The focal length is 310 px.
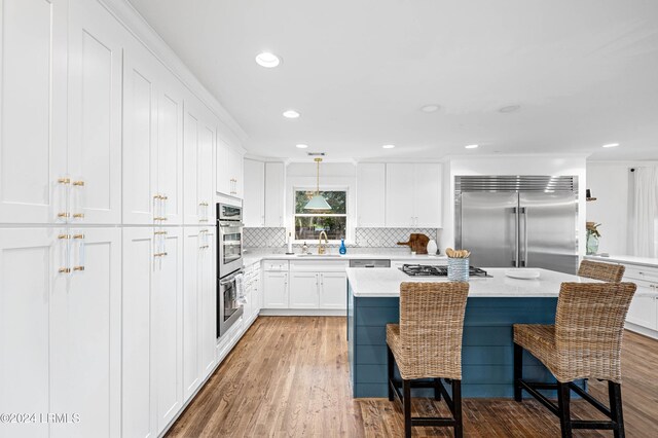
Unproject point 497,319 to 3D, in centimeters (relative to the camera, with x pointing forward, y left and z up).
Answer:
(246, -132, -79)

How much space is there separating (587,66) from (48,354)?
327 centimetres

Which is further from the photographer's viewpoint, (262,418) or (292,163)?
(292,163)

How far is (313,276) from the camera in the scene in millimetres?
4727

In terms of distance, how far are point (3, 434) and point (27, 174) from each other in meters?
0.82

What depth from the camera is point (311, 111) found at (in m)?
2.96

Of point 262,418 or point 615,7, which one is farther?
point 262,418

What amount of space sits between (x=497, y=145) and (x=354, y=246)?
2619 millimetres

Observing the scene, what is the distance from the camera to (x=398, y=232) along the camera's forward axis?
17.9 feet

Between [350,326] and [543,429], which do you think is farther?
[350,326]

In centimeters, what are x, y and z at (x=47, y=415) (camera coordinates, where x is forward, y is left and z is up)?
(112, 101, -71)

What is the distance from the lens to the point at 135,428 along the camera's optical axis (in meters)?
1.68

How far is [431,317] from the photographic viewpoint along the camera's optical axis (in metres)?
1.93

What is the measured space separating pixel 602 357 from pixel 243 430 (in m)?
2.34

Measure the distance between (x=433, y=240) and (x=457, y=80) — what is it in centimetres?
346

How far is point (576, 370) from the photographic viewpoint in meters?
1.91

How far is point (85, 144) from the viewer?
51.6 inches

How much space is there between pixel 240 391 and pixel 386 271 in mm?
1665

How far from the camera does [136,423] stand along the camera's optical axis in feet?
5.52

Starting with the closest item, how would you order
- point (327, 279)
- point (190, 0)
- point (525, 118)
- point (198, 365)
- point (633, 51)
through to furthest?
1. point (190, 0)
2. point (633, 51)
3. point (198, 365)
4. point (525, 118)
5. point (327, 279)

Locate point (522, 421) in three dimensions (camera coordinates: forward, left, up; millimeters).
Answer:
(2207, -1372, -1430)

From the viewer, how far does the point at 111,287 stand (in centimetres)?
148

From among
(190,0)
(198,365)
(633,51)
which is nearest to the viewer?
(190,0)
